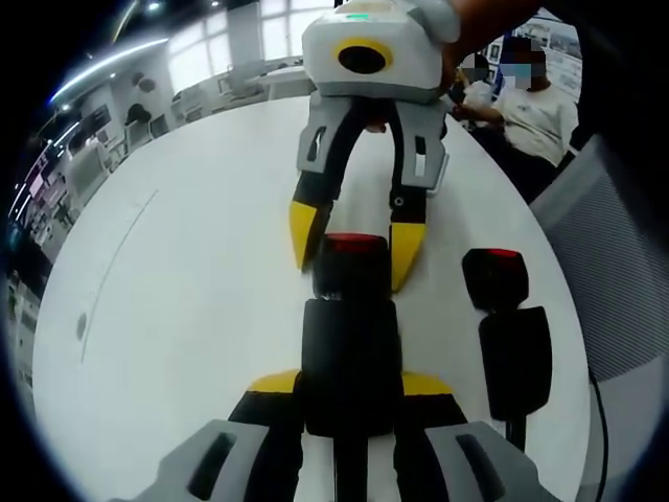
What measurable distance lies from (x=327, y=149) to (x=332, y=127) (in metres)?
0.017

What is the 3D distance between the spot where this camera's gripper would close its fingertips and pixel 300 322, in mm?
50

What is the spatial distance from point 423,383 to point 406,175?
0.381ft

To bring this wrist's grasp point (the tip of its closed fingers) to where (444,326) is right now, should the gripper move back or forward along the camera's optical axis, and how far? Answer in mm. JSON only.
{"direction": "forward", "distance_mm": 25}

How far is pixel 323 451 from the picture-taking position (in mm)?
98

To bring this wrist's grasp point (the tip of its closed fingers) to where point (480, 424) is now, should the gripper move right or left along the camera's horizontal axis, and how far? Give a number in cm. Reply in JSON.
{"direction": "right", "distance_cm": 4.2}

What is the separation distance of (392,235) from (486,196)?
0.614 ft

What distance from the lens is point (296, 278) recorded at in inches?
6.44

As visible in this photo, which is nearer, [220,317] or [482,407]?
[482,407]

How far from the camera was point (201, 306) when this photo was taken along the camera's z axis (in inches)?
5.90

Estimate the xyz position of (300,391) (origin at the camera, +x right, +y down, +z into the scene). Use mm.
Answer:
(-22, 60, 95)

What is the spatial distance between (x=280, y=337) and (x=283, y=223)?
0.105m

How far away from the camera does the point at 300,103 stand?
0.453 m

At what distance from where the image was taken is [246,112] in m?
0.455

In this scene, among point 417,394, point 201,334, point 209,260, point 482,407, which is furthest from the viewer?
point 209,260

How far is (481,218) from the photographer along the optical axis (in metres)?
0.202

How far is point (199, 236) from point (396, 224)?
0.191m

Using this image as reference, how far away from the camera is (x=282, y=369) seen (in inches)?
5.00

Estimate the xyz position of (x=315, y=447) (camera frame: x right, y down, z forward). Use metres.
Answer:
(-0.018, 0.106, 0.099)

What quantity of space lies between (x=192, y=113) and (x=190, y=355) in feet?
15.787

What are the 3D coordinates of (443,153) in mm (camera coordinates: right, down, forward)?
(62, -72, 116)

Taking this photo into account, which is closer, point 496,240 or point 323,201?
point 323,201

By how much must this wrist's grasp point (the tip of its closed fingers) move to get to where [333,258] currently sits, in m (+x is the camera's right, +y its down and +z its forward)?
(-0.010, -0.065, 0.025)

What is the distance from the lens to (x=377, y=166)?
0.814ft

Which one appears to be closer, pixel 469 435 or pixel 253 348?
pixel 469 435

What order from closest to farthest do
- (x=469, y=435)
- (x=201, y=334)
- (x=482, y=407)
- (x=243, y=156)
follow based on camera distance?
(x=469, y=435)
(x=482, y=407)
(x=201, y=334)
(x=243, y=156)

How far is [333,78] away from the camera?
0.097 m
